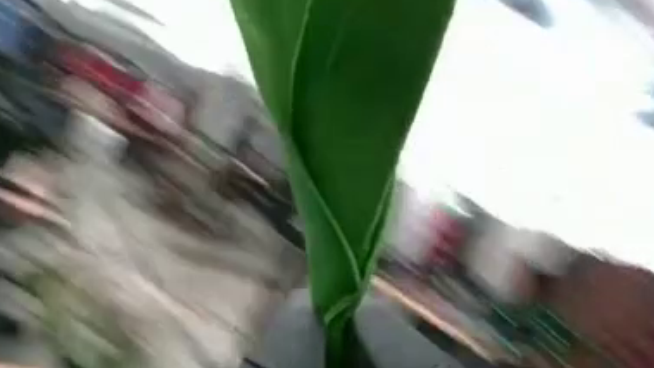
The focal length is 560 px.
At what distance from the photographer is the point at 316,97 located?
93 mm

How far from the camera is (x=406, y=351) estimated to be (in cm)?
7.7

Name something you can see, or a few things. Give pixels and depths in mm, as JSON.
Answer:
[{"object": "leaves", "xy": [342, 73], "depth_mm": 92}]

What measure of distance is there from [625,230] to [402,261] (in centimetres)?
152.1

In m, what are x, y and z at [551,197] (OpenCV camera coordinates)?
(1.482, 0.102, 3.959)

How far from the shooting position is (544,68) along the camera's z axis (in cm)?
380.7

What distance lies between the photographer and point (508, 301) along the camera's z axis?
152.90 inches

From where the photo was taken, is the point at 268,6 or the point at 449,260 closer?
the point at 268,6

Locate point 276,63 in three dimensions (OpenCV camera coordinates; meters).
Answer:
(-0.009, -0.020, 0.096)

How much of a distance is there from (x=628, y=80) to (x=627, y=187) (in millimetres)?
764

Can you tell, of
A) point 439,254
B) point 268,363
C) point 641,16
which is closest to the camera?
point 268,363

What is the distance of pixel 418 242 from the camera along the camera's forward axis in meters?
3.921

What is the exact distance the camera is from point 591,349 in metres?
3.940

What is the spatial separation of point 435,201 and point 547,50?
3.795 feet

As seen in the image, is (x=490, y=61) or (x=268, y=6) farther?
(x=490, y=61)

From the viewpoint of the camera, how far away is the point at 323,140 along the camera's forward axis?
0.306 ft

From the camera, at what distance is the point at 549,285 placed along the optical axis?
12.855 feet

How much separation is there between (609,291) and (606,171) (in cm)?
79.8
